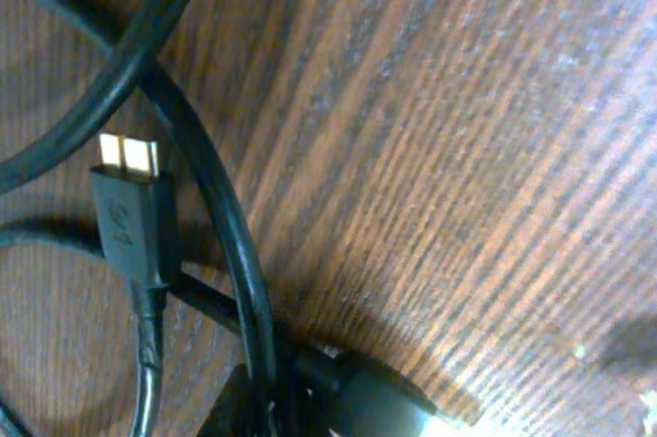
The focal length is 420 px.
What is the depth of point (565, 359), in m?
0.07
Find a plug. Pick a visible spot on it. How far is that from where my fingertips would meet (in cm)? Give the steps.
Where the fingertips would meet: at (271, 387), depth: about 9.5 cm
Plug: at (134, 189), depth: about 7.3 cm
Ahead = object depth - fingertip depth = 7.3 - 9.5 = -2.2 cm
Right of the fingertips: about -2.4 cm
Down from the fingertips: about -4.2 cm
Straight-line distance = sqrt(ahead^2 + right^2 + down^2) = sqrt((-2.2)^2 + (-2.4)^2 + (-4.2)^2) = 5.3 cm
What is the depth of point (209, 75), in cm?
7.3
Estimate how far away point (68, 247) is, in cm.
9.9
